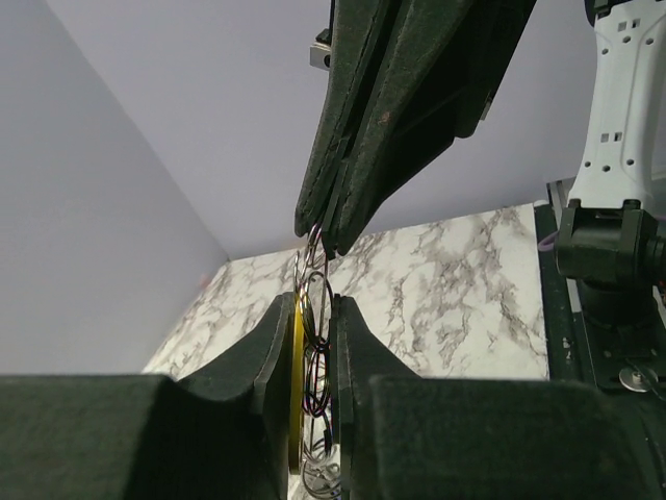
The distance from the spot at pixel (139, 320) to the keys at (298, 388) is 0.800 m.
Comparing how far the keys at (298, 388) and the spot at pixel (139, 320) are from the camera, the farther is the spot at pixel (139, 320).
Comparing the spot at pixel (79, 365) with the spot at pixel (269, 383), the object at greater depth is the spot at pixel (79, 365).
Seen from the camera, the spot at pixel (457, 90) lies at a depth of 0.143 m.
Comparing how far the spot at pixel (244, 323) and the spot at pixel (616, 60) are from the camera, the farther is the spot at pixel (244, 323).
